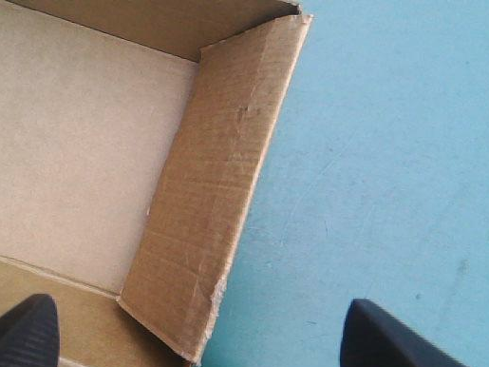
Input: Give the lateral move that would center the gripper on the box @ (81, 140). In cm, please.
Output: 8.3 to the left
